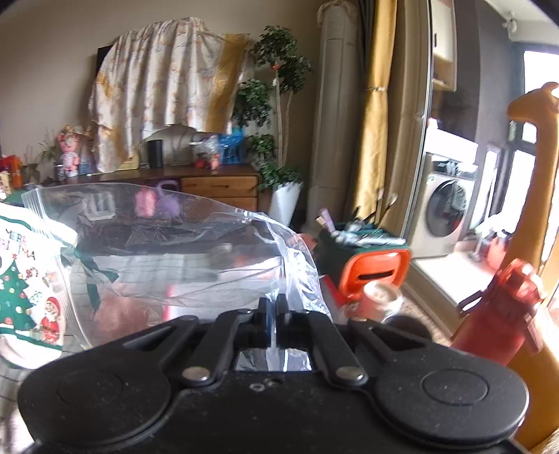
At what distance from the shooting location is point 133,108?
56.98 inches

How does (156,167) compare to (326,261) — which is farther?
(156,167)

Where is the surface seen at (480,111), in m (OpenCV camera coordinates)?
(1.650, -1.010, 1.396)

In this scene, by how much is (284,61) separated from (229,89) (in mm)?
422

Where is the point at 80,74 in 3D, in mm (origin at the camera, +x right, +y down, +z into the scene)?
(-1476, -1244, 1263)

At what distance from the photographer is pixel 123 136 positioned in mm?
1500

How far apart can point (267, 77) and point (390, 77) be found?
0.799 meters

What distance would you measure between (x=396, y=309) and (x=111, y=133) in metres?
1.931

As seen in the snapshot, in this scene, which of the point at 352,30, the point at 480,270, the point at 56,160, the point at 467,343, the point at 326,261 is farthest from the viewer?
the point at 480,270

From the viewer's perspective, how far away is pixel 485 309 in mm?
233

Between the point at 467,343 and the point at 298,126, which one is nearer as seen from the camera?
the point at 467,343

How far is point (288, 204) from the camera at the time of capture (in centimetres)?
180.4

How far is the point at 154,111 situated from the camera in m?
1.490

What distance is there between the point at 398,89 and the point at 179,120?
56.04 inches

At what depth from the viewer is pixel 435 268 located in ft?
5.425

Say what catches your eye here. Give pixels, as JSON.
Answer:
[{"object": "clear plastic bag", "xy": [175, 251]}]

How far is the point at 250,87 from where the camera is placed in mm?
1435

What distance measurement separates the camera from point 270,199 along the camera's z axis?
5.676 ft
